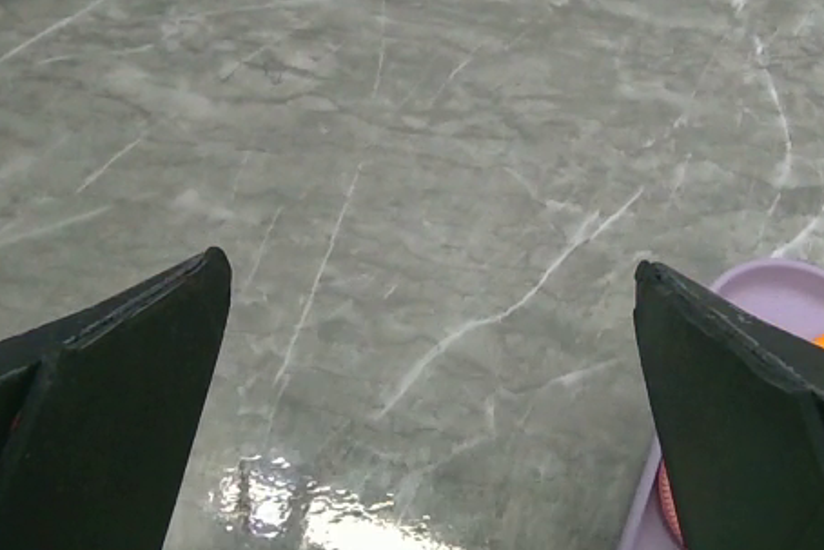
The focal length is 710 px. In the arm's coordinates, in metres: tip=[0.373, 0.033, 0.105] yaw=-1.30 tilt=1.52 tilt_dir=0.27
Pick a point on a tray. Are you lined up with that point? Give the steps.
Tray: pixel (792, 294)
Going straight down, the gripper lands at: (413, 418)
Gap right in the image ≈ 0.130 m
Gap up in the image ≈ 0.046 m
Image right, in the arm's axes = (cos(yaw), sin(yaw)) = (cos(-1.30), sin(-1.30)) = (0.267, -0.964)
Image up, in the arm's axes = (-sin(yaw), cos(yaw)) = (0.964, 0.267)
Move = gap right · image right + gap up · image up = 0.130 · (0.267, -0.964) + 0.046 · (0.964, 0.267) = (0.079, -0.113) m
Target = tip + move = (0.373, 0.033) + (0.079, -0.113) = (0.452, -0.080) m
Length of the move = √(0.079² + (-0.113)²) = 0.138 m
Lined up (within 0.02 m)? 0.138 ≥ 0.02, so no
